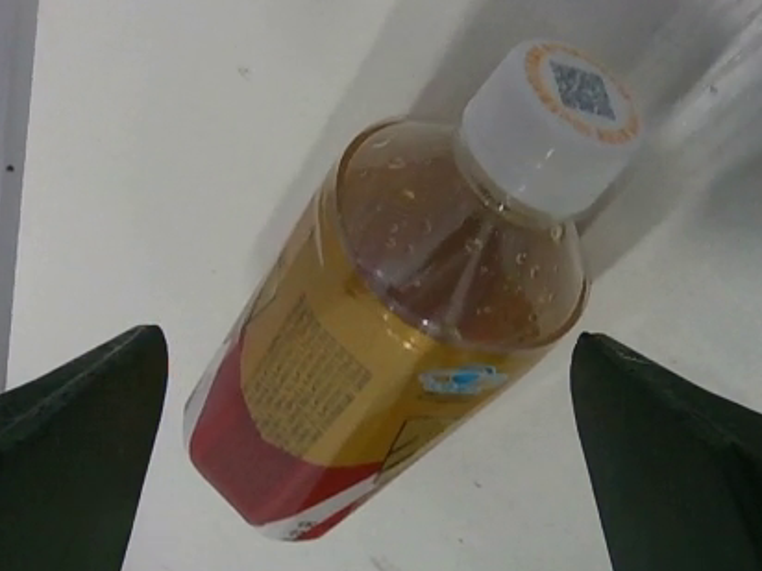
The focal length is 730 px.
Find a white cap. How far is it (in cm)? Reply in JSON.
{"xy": [552, 126], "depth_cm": 12.3}
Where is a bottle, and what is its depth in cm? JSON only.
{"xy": [428, 278], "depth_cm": 14.2}
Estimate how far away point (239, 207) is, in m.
0.264
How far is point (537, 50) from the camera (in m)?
0.130
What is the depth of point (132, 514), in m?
0.131
